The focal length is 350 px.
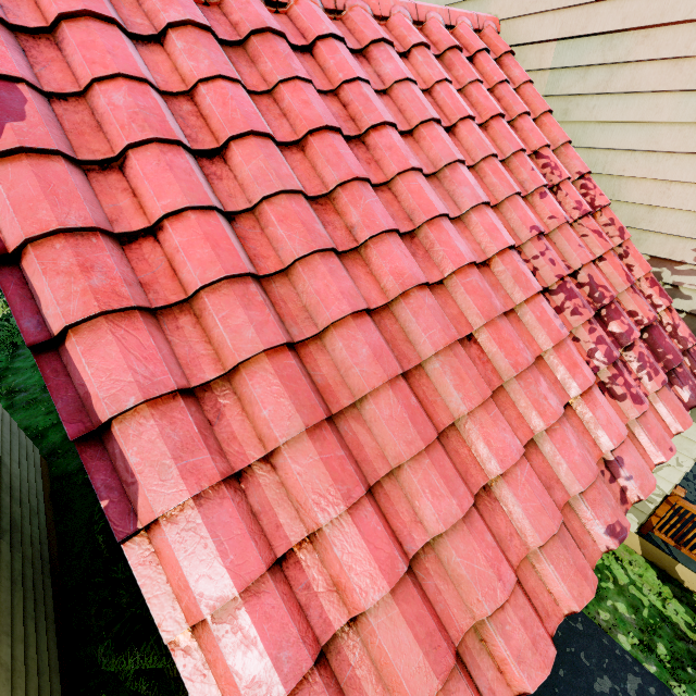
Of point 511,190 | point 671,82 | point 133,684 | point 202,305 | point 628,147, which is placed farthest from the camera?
point 133,684

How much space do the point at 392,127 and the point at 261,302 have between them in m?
1.91

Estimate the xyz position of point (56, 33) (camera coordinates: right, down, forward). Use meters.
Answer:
(-1.57, -1.69, 1.87)

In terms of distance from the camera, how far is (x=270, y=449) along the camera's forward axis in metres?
1.65

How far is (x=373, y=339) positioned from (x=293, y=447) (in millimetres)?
757

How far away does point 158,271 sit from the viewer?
5.62 ft

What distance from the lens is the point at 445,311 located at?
2441 mm

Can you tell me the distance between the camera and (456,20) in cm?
376

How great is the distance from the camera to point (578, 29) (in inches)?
144

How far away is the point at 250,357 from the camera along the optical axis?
66.5 inches

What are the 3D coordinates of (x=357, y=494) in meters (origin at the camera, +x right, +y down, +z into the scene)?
(0.05, 0.71, 1.70)

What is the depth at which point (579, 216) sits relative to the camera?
140 inches

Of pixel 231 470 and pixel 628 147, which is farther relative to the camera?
pixel 628 147

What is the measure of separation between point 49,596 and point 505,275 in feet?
22.8

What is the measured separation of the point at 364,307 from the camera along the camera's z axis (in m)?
2.06

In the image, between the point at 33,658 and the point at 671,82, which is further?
the point at 33,658

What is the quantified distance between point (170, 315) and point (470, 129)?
306 centimetres

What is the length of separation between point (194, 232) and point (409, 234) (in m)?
1.48

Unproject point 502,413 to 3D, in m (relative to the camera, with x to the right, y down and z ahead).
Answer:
(1.06, 0.45, 2.38)

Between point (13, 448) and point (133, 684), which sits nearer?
point (133, 684)

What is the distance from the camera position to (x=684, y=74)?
3.22 metres

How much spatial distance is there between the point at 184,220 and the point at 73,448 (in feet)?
26.6

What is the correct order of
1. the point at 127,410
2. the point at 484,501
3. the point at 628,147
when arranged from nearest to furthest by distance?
the point at 127,410 < the point at 484,501 < the point at 628,147
